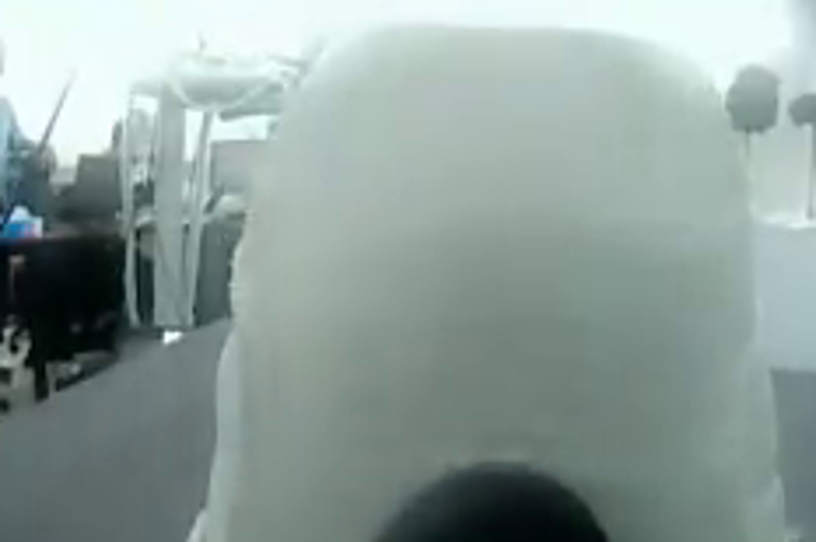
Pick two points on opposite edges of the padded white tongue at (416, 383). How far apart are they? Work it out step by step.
Physical span ≈ 6.6 cm
Opposite edges: (221, 365), (772, 417)
Apparent span = √((772 − 221)² + (417 − 365)²) = 553 px
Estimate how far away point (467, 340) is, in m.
0.076
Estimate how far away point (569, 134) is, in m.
0.075
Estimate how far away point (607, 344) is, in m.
0.076
